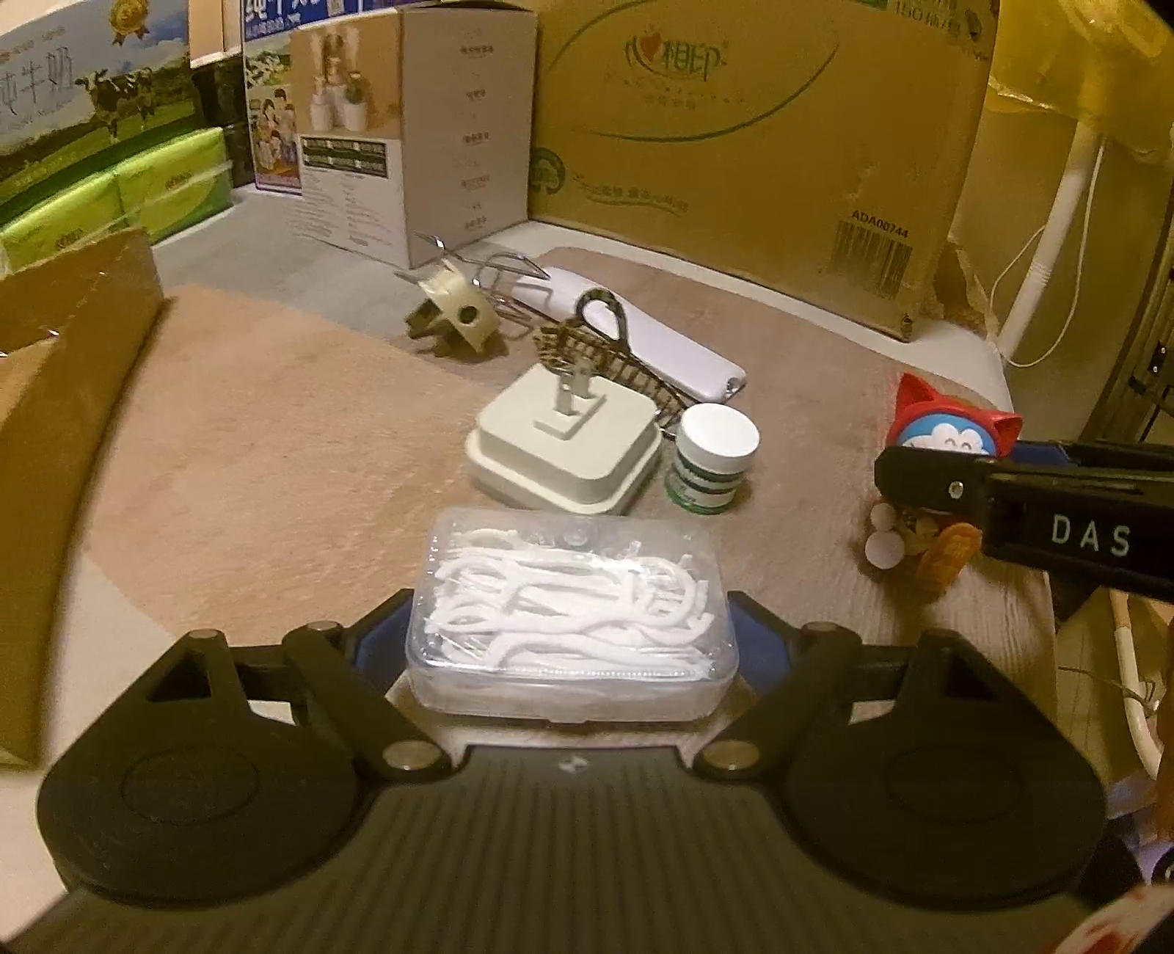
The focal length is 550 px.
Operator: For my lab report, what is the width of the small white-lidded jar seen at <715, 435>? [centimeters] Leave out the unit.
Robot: 2.8
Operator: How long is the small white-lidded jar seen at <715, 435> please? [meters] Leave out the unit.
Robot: 0.043
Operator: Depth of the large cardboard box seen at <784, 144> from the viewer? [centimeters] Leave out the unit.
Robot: 29.5
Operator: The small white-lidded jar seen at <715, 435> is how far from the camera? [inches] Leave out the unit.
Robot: 7.8
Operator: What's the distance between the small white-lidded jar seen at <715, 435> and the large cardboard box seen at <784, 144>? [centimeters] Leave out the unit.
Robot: 23.8
